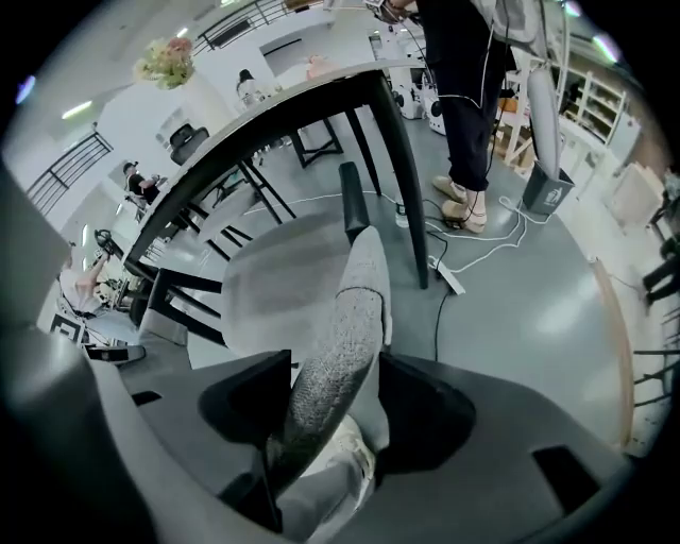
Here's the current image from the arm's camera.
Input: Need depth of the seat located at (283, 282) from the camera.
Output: About 35.9 centimetres.
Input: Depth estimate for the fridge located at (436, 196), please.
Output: I can't find the fridge in this picture.
